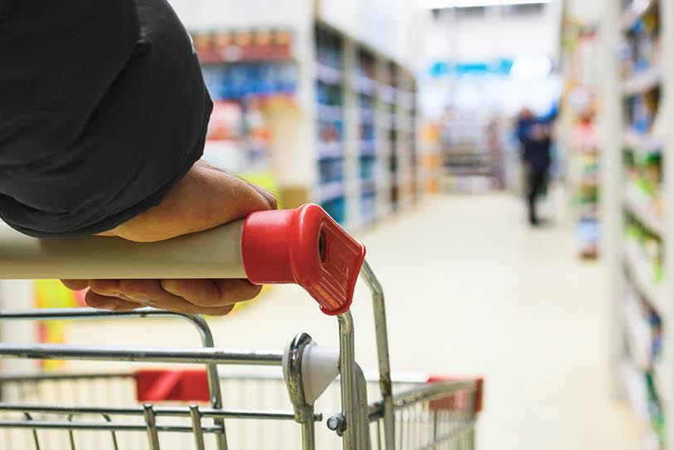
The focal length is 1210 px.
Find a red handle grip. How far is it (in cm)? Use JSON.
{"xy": [304, 254], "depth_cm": 72.0}
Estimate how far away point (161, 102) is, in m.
0.70
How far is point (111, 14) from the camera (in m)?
0.67
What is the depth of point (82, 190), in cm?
69.7
